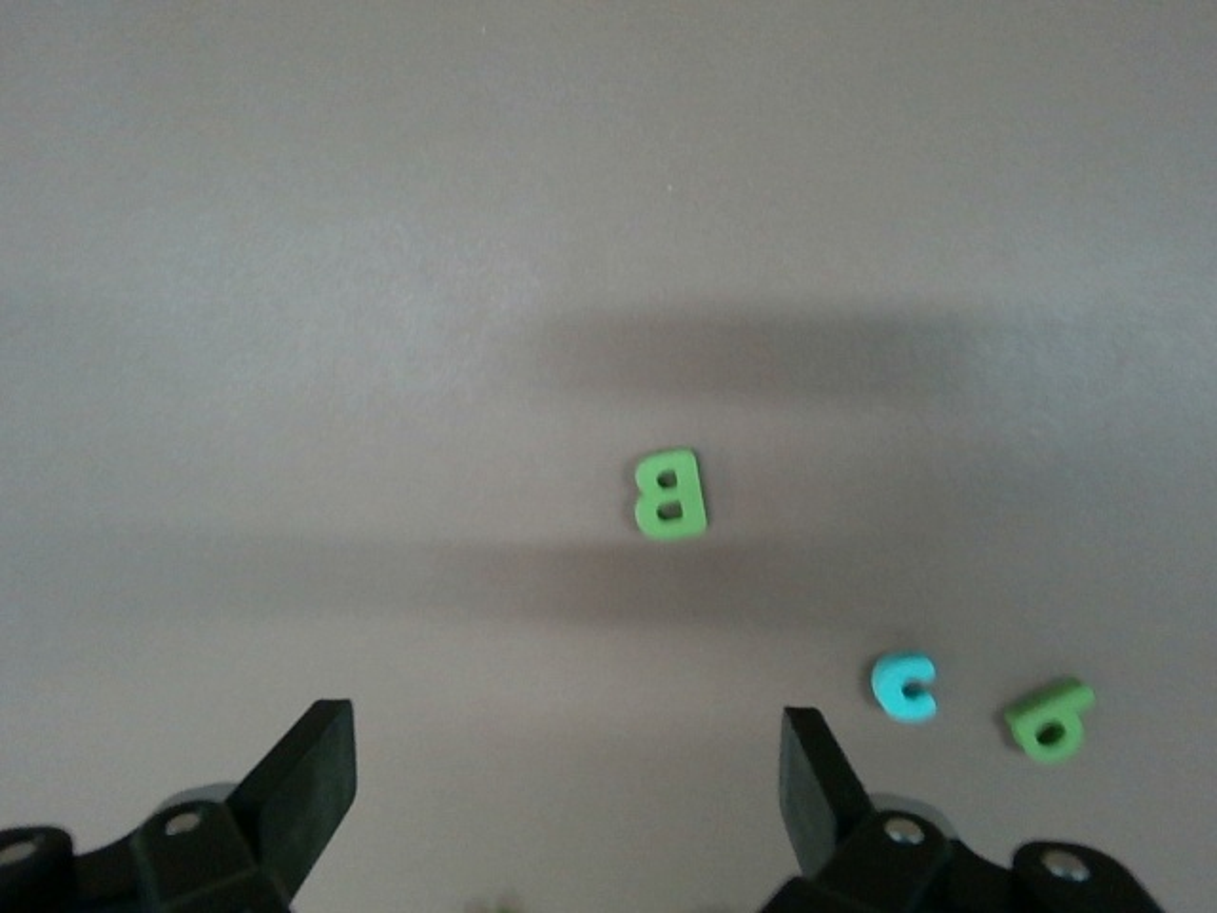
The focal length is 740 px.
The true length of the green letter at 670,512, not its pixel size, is 3.4 centimeters.
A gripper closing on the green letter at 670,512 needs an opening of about 2.4 centimeters.
